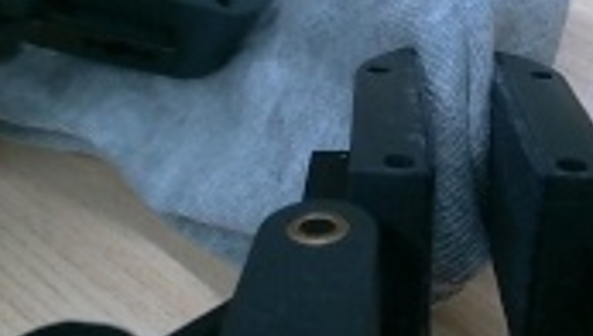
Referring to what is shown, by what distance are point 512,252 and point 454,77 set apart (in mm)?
23

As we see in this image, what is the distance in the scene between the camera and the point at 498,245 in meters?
0.09

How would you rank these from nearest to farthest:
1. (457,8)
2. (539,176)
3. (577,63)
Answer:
1. (539,176)
2. (457,8)
3. (577,63)

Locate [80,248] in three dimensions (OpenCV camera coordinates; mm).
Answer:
(-41, 15, 153)

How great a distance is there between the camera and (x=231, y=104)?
0.14 m

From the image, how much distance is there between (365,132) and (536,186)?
0.063ft

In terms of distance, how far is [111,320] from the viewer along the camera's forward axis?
0.470 ft

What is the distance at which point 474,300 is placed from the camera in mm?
124

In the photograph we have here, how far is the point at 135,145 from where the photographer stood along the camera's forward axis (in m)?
0.15

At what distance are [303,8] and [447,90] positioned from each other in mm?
51

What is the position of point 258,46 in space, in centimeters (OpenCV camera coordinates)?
(-0.7, -2.3, 14.2)

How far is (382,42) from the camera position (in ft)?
0.33

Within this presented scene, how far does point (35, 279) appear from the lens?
152mm

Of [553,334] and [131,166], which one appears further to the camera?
[131,166]

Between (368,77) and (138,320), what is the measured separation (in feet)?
0.24

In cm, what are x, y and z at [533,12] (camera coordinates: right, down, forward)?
(3.3, -2.2, 10.0)

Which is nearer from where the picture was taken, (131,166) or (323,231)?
(323,231)

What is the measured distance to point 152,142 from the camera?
145 mm

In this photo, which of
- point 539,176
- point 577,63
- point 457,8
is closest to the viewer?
point 539,176

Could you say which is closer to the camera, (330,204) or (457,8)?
(330,204)

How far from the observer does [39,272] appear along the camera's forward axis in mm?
153

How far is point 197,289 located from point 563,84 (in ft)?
0.25

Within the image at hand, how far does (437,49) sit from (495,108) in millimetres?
11
